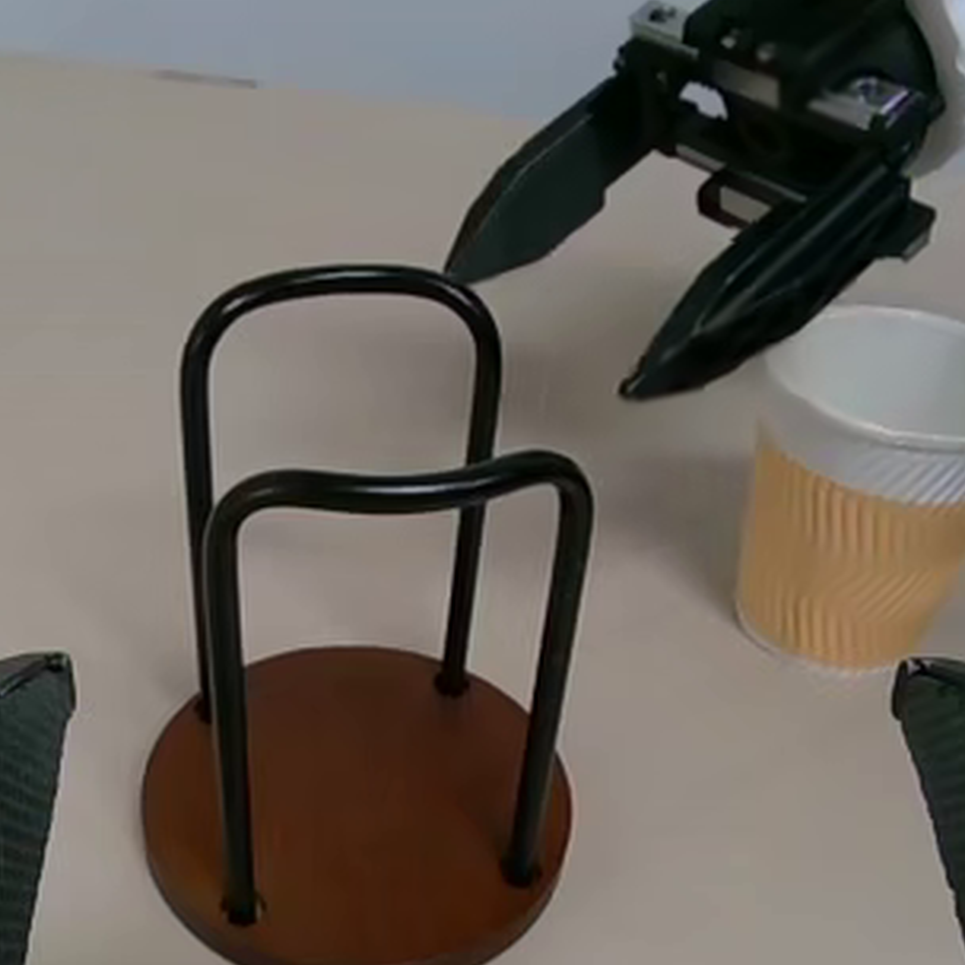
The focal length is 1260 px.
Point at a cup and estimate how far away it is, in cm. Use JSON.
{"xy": [896, 455], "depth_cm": 29.7}
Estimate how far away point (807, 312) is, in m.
0.27
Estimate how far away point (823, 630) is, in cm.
33.8
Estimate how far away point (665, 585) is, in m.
0.38
